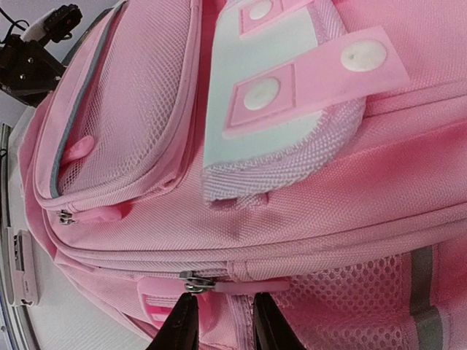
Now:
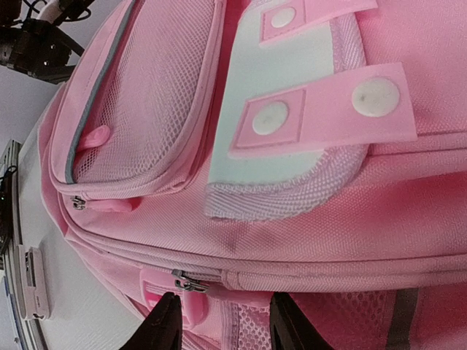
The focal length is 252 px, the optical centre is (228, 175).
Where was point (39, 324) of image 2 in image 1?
[26, 311]
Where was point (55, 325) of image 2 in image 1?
[44, 312]
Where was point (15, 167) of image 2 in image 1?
[5, 150]
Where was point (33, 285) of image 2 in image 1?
[22, 269]
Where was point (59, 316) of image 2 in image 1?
[48, 303]
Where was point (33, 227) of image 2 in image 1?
[23, 210]
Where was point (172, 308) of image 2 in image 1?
on the gripper
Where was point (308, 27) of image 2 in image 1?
moved
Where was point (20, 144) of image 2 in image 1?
[11, 128]
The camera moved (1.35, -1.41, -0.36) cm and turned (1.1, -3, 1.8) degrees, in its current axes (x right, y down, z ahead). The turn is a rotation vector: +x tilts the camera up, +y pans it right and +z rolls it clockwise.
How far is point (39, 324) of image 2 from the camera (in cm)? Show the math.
In image 1: (26, 311)
Lens distortion: too large to triangulate
Depth ≈ 24.4 cm
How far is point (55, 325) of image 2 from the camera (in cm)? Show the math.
In image 1: (44, 312)
Lens distortion: too large to triangulate
Depth ≈ 22.8 cm
